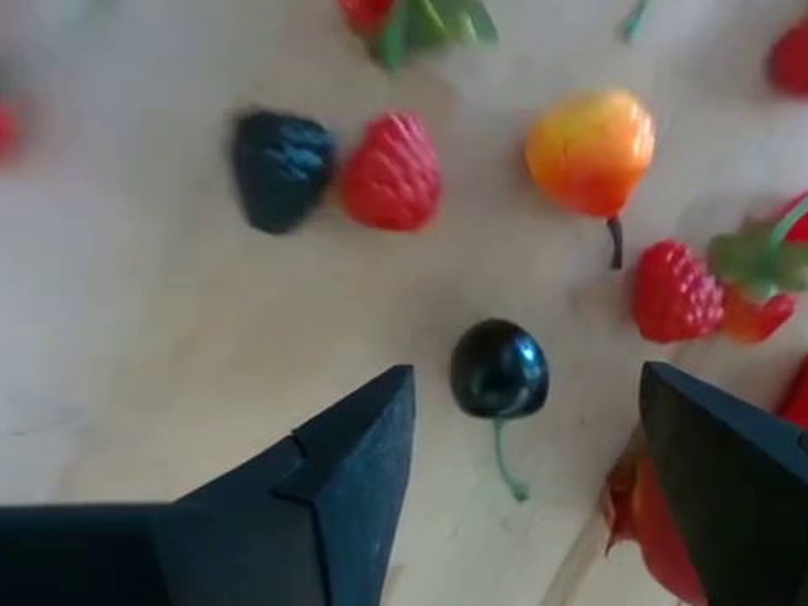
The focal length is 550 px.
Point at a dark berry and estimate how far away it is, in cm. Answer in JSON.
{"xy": [283, 143], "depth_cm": 11.4}
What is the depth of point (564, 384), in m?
0.156
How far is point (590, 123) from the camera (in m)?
0.123
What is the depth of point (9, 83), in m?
0.118
